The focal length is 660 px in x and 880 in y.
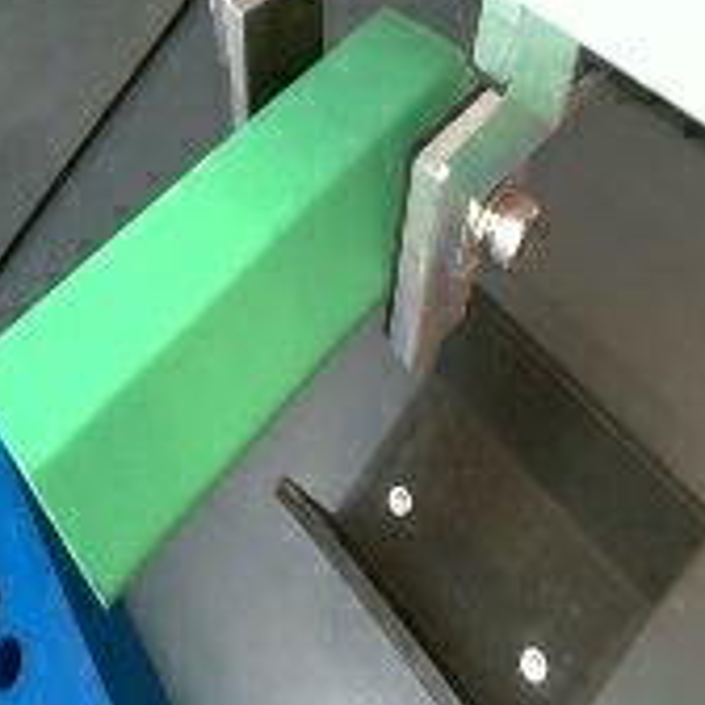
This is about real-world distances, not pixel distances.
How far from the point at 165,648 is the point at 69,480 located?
0.798 feet

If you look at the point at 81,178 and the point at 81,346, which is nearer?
the point at 81,346

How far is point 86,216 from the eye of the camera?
40.5 cm

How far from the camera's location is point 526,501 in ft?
0.955

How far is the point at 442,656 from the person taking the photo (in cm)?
27.9

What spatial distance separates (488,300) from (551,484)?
0.214ft

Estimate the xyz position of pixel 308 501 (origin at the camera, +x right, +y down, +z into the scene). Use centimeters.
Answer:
(-1.8, 4.4, 25.9)

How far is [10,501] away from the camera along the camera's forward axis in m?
0.306

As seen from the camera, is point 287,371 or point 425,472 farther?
point 425,472

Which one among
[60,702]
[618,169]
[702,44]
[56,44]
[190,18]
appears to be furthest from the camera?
[190,18]

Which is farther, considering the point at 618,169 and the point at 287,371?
the point at 618,169

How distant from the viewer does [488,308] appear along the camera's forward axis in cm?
28.6

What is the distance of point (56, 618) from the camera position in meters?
0.284

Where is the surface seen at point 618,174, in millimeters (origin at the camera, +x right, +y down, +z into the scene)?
(127, -64, 326)

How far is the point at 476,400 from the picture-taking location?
303mm

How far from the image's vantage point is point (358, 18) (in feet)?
1.278

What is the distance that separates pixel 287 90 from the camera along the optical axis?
147mm

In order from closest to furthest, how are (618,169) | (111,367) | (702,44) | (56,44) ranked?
(702,44) < (111,367) < (618,169) < (56,44)

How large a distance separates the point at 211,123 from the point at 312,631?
232 millimetres

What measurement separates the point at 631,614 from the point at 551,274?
0.120 meters

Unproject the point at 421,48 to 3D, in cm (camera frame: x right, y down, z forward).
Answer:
(1.6, -5.2, 15.2)

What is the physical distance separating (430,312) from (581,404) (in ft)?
0.488

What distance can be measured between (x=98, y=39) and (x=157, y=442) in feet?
1.158
